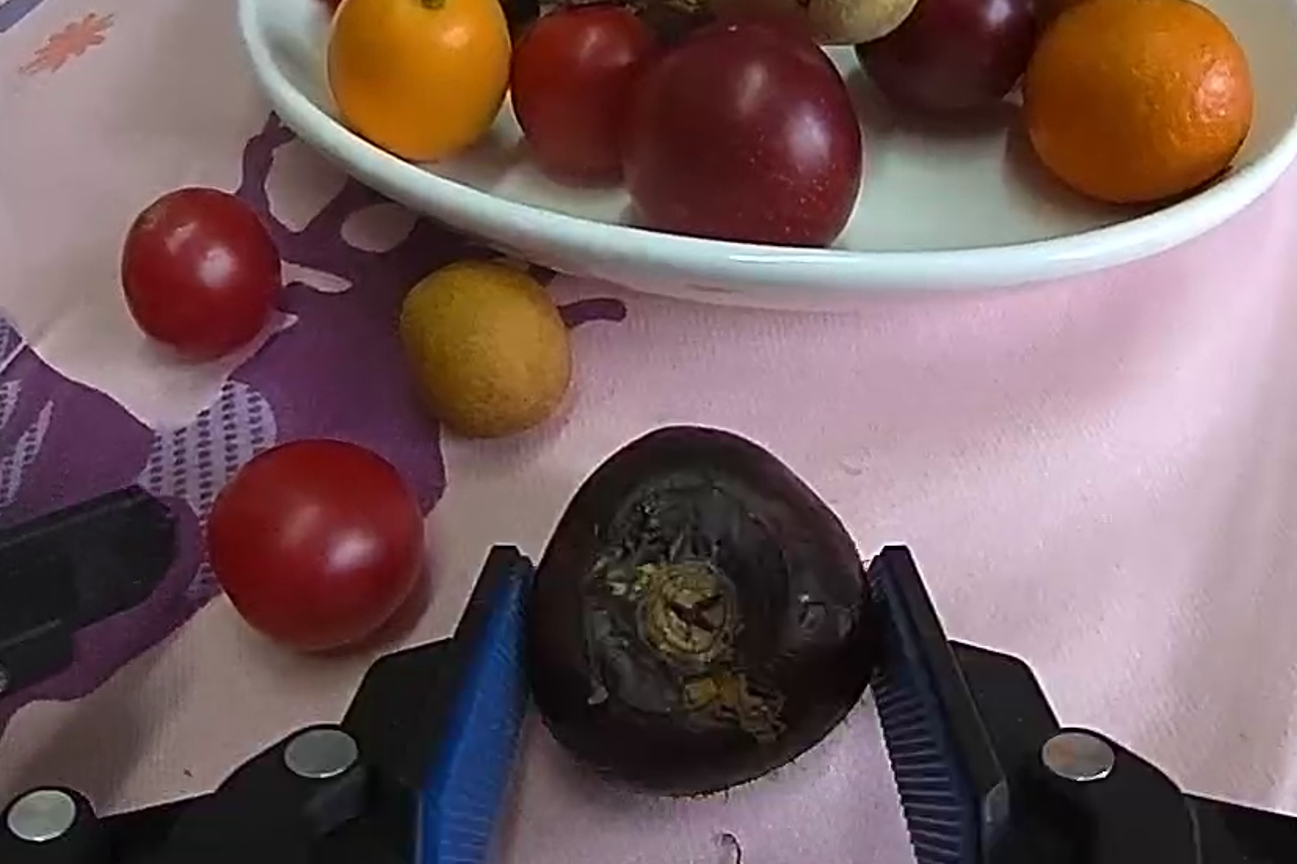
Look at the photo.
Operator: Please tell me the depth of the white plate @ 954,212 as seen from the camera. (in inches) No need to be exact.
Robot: I'd estimate 7 in.
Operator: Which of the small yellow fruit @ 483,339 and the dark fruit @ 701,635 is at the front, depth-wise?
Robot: Pretty sure it's the dark fruit.
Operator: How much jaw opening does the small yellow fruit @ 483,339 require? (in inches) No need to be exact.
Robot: It's about 1 in across.
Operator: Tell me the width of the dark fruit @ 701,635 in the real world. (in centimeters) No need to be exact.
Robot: It's about 4 cm across.
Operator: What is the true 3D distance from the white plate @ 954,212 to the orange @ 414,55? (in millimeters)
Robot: About 103 mm, straight-line.
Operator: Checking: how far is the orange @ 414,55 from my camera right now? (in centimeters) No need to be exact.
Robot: It's about 15 cm away.
